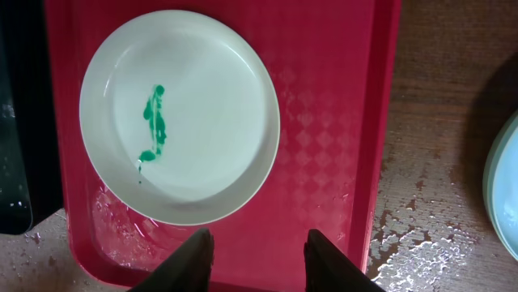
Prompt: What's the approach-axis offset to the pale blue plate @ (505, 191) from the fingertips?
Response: 105mm.

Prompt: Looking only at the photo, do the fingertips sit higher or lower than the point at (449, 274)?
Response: Higher.

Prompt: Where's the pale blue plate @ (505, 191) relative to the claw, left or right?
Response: Right.

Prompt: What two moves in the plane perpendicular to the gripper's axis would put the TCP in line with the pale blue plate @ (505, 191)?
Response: Right by 199mm, down by 49mm.

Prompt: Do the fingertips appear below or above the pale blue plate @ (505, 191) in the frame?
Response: Below.

